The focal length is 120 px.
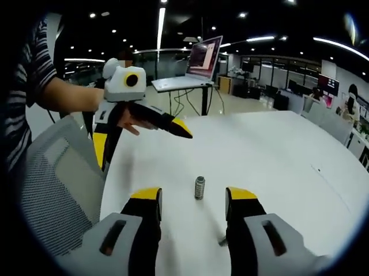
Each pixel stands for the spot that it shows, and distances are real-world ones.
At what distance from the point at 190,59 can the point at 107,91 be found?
728 millimetres

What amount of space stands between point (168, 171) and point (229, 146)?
0.195m

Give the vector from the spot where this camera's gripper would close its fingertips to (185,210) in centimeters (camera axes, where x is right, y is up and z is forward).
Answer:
(-1.1, -6.7, 5.9)

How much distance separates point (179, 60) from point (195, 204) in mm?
5308

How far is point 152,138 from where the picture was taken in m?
0.397

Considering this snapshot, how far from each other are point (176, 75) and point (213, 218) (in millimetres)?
5141

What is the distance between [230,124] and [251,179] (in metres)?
0.301

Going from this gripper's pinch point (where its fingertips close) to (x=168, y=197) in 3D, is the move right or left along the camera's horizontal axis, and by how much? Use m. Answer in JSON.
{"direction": "left", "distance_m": 0.043}

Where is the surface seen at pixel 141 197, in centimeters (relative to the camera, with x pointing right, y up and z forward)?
(-4.0, -5.1, 8.7)

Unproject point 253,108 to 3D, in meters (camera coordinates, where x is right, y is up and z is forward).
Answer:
(1.970, 0.839, 3.288)

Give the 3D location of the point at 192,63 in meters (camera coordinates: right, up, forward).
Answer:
(0.019, 0.472, 0.688)

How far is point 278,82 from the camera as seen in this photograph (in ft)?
11.354

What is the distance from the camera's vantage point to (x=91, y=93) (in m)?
0.200

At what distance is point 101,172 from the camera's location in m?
0.241

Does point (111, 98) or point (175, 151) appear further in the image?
point (175, 151)

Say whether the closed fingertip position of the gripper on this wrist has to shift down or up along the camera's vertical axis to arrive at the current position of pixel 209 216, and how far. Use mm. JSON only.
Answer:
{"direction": "down", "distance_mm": 74}

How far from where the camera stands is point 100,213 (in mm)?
153

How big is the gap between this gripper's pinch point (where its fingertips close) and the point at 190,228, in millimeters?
90

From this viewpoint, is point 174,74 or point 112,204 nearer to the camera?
point 112,204

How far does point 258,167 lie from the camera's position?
270mm

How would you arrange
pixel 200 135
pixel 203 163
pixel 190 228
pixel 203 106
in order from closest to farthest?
pixel 190 228
pixel 203 163
pixel 200 135
pixel 203 106

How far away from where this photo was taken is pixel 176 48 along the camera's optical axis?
4.117 meters

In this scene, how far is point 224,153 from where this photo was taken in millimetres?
327

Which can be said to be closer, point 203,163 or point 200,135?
point 203,163

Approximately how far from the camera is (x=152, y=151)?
13.10 inches

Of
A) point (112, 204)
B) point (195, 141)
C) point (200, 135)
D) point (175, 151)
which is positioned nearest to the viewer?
point (112, 204)

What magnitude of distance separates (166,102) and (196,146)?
2.985 metres
